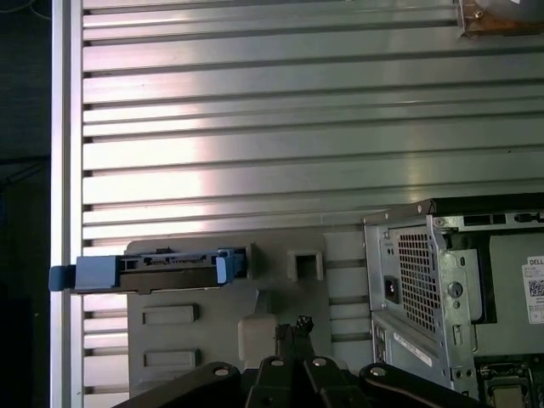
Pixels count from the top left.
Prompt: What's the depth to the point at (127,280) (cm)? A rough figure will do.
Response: About 22 centimetres.

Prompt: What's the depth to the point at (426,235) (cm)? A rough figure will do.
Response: About 25 centimetres.

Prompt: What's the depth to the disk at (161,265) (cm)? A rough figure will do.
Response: About 22 centimetres.

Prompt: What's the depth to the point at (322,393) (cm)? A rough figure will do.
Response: About 9 centimetres.

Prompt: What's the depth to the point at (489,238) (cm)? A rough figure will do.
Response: About 21 centimetres.

